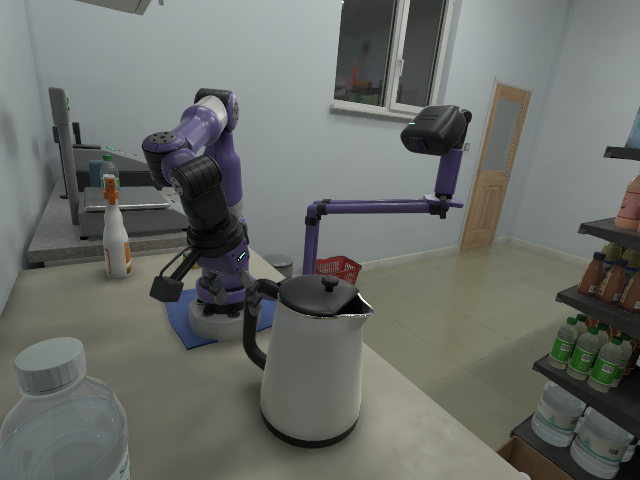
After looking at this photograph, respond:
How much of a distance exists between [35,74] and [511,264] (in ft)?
14.889

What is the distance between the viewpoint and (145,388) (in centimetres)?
53.7

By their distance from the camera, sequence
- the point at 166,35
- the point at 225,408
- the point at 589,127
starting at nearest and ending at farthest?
the point at 225,408
the point at 166,35
the point at 589,127

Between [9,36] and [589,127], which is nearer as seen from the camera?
[9,36]

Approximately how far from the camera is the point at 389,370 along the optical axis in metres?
0.628

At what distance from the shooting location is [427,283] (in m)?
3.261

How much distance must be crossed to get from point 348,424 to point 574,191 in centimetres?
494.0

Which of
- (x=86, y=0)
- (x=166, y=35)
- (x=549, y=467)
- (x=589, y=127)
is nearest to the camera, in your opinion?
(x=86, y=0)

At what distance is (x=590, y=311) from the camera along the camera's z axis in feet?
3.878

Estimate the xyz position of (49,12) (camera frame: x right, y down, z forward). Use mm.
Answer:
(-1324, -1113, 1632)

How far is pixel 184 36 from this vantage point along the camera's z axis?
1.966m

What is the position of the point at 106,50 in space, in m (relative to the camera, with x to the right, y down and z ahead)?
(-1.147, -1.018, 1.792)

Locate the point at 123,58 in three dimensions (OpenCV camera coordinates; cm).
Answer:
(-108.5, -100.2, 184.2)

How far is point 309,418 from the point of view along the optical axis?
1.457ft

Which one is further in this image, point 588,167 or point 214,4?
point 588,167

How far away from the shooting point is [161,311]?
754 millimetres

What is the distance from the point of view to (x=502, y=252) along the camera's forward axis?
444.1cm

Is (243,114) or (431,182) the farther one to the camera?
(431,182)

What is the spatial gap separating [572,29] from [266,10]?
13.164ft

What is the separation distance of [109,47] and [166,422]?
2.061 metres

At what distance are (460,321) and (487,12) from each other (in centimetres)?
300.5

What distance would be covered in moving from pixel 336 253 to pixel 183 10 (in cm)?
212.0

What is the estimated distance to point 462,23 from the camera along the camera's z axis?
314.5cm
